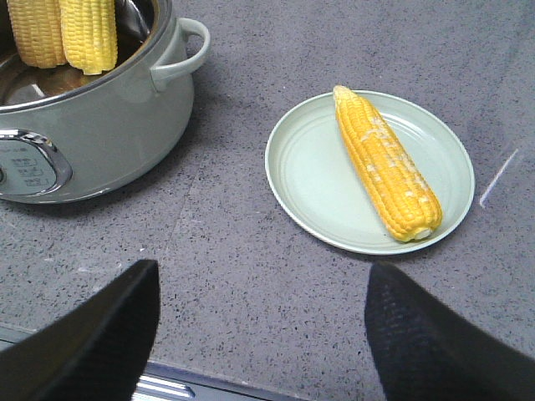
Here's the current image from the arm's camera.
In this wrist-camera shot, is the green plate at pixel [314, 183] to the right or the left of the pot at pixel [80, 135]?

right

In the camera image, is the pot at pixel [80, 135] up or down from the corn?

up

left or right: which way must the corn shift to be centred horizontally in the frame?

left

